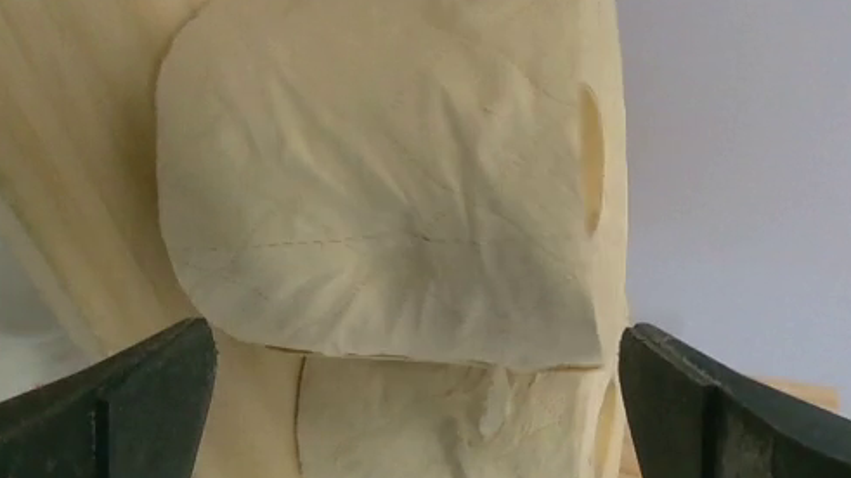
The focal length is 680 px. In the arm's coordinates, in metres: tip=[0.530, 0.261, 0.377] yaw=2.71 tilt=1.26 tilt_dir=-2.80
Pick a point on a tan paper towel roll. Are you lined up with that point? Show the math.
Tan paper towel roll: at (390, 146)
Spot straight below the gripper: (257, 301)
Error right in the picture ~ 0.001 m
Error up in the picture ~ 0.039 m
Picture right, in the arm's axes = (cos(yaw), sin(yaw)) = (cos(2.71), sin(2.71)) = (-0.908, 0.418)
Picture up, in the arm's axes = (-sin(yaw), cos(yaw)) = (-0.418, -0.908)
Move = error right * picture right + error up * picture up = 0.001 * (-0.908, 0.418) + 0.039 * (-0.418, -0.908) = (-0.017, -0.035) m
New position = tip + move = (0.530, 0.261) + (-0.017, -0.035) = (0.513, 0.226) m
Distance to move = sqrt((-0.017)**2 + (-0.035)**2) = 0.039 m
Lined up (within 0.02 m)? 0.039 >= 0.02, so no
